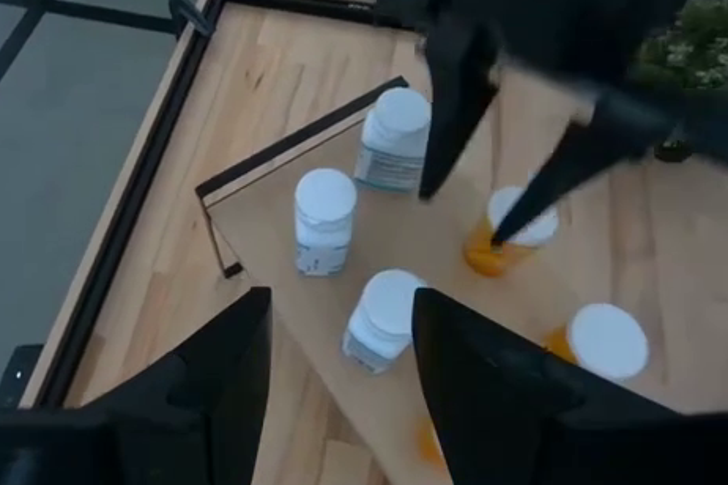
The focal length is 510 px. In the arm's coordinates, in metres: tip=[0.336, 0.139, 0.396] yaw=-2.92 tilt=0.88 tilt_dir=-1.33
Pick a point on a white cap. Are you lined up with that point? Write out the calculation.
White cap: pixel (607, 339)
Going straight down, the gripper lands at: (328, 474)
Error right in the picture: about 0.165 m
Error up in the picture: about 0.056 m
Picture right, in the arm's axes = (cos(yaw), sin(yaw)) = (cos(-2.92), sin(-2.92)) = (-0.976, -0.220)
Picture up, in the arm's axes = (-sin(yaw), cos(yaw)) = (0.220, -0.976)
Move = error right * picture right + error up * picture up = 0.165 * (-0.976, -0.220) + 0.056 * (0.220, -0.976) = (-0.149, -0.091) m
Goal = tip + move = (0.336, 0.139) + (-0.149, -0.091) = (0.187, 0.048) m
Length of the move = sqrt((-0.149)^2 + (-0.091)^2) = 0.175 m
Lined up (within 0.02 m)? 0.175 >= 0.02, so no
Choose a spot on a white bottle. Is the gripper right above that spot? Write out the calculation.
White bottle: pixel (397, 122)
Going straight down, the gripper lands at: (328, 474)
Error right in the picture: about 0.050 m
Error up in the picture: about 0.204 m
Picture right, in the arm's axes = (cos(yaw), sin(yaw)) = (cos(-2.92), sin(-2.92)) = (-0.976, -0.220)
Picture up, in the arm's axes = (-sin(yaw), cos(yaw)) = (0.220, -0.976)
Move = error right * picture right + error up * picture up = 0.050 * (-0.976, -0.220) + 0.204 * (0.220, -0.976) = (-0.004, -0.210) m
Goal = tip + move = (0.336, 0.139) + (-0.004, -0.210) = (0.332, -0.071) m
Length of the move = sqrt((-0.004)^2 + (-0.210)^2) = 0.210 m
Lined up (within 0.02 m)? 0.210 >= 0.02, so no
